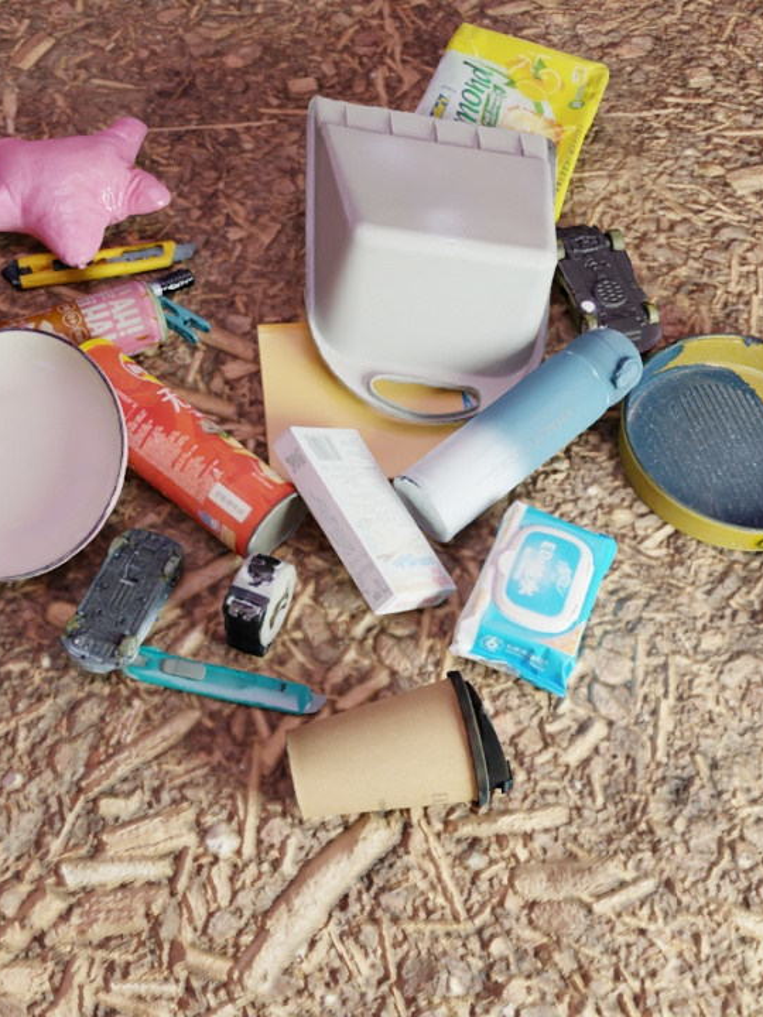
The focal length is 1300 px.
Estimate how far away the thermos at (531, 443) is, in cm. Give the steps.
Edge pixels: (412, 516), (634, 344)
Physical size parallel to the image plane ≈ 22.1 cm
Size in the image = √((634 - 412)² + (516 - 344)²) = 281 px
Depth = focal length × physical size / size in the image = 1300 × 22.1 / 281 = 102.2 cm
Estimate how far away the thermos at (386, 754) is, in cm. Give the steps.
Edge pixels: (296, 800), (495, 729)
Physical size parallel to the image plane ≈ 14.3 cm
Size in the image = √((495 - 296)² + (800 - 729)²) = 211 px
Depth = focal length × physical size / size in the image = 1300 × 14.3 / 211 = 88.1 cm
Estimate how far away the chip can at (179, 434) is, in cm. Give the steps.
Edge pixels: (80, 347), (299, 524)
Physical size parallel to the image plane ≈ 21.7 cm
Size in the image = √((299 - 80)² + (524 - 347)²) = 282 px
Depth = focal length × physical size / size in the image = 1300 × 21.7 / 282 = 100.0 cm
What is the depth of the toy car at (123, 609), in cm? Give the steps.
Edge pixels: (159, 534), (85, 669)
Physical size parallel to the image plane ≈ 11.3 cm
Size in the image = √((159 - 85)² + (669 - 534)²) = 154 px
Depth = focal length × physical size / size in the image = 1300 × 11.3 / 154 = 95.4 cm
